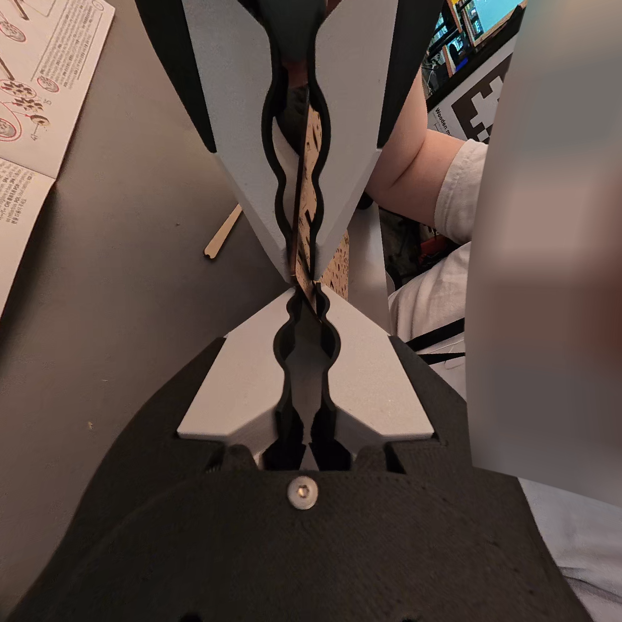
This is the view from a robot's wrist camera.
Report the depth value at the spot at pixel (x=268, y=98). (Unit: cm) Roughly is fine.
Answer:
9 centimeters
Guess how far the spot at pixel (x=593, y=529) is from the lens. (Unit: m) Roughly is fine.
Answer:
0.20 meters
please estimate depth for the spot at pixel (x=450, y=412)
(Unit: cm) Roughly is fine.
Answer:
7 centimeters
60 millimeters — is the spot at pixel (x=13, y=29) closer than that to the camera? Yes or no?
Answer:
no
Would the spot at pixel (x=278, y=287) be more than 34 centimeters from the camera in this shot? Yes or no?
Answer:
no
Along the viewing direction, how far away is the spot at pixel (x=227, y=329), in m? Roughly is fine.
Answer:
0.19 meters
